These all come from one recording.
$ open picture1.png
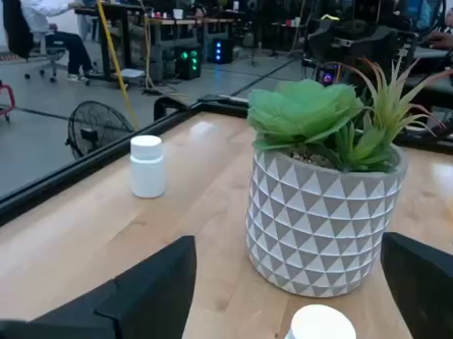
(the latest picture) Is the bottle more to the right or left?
left
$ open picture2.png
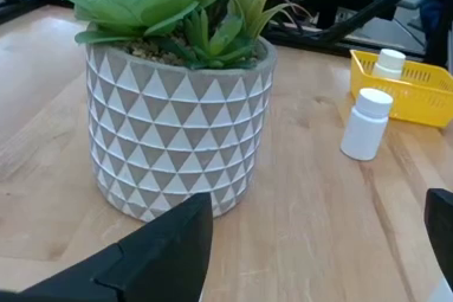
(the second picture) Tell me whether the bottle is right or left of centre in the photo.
right
